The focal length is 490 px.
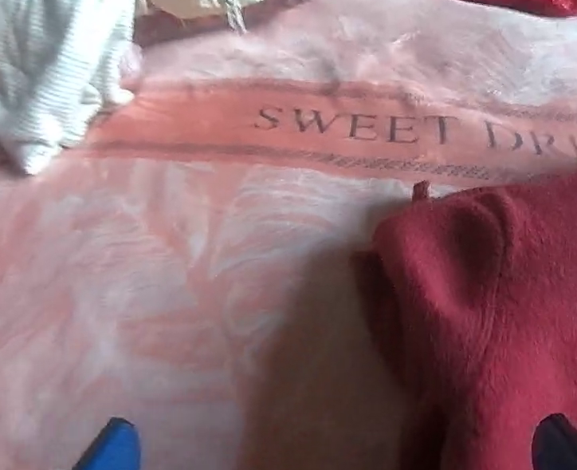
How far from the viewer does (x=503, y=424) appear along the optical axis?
183 mm

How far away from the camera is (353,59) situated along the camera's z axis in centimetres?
52.6

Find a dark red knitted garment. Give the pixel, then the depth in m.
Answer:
(567, 365), 0.204 m

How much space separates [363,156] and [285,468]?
25.9 cm

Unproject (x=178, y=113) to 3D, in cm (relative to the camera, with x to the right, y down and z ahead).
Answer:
(-11.5, -12.6, 49.0)

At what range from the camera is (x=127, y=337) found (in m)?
0.31

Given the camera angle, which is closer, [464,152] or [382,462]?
[382,462]

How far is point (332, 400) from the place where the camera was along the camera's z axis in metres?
0.26

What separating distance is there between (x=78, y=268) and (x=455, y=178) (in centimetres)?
30.7

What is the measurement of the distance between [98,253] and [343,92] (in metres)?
0.28

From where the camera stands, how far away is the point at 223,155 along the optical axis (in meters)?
0.43

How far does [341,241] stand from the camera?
0.34 metres

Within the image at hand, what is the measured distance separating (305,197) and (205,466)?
0.21 m

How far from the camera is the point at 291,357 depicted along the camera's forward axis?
0.927ft

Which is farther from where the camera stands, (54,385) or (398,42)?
(398,42)

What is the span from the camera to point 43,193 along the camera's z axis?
0.44 metres

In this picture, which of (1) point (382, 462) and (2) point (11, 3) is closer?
(1) point (382, 462)

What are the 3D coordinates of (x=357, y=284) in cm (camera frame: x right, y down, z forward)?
(4.4, 3.2, 31.1)
